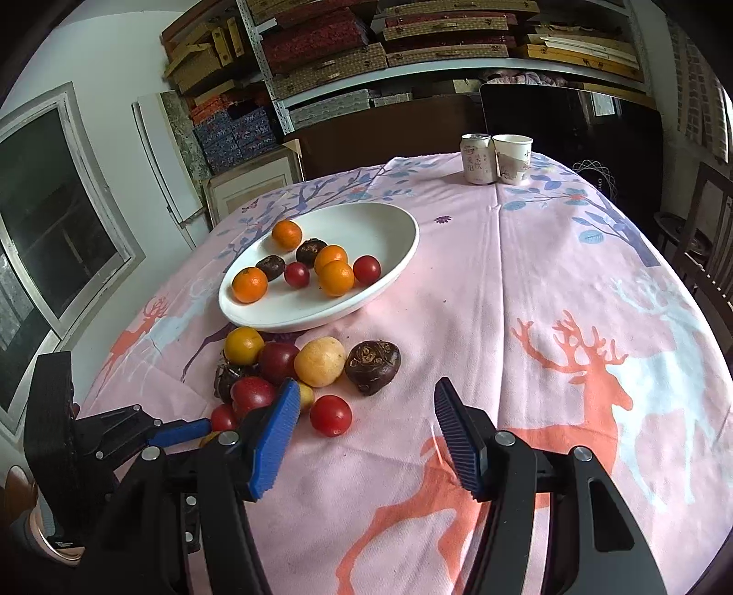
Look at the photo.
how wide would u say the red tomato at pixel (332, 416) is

About 0.03m across.

